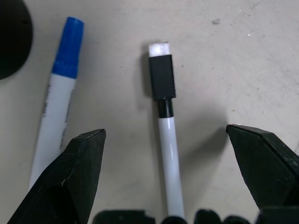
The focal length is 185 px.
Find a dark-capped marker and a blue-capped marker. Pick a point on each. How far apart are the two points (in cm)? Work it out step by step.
Dark-capped marker: at (166, 135), depth ≈ 10.3 cm
Blue-capped marker: at (58, 98), depth ≈ 10.3 cm
Gap in the image plane ≈ 6.4 cm
Depth gap = 10.3 − 10.3 = 0.0 cm
Total distance = √(gap in the image plane² + depth gap²) = √(6.4² + 0.0²) = 6.4 cm
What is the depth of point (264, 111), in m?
0.109
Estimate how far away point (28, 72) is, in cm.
11.2
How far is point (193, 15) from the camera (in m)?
0.107
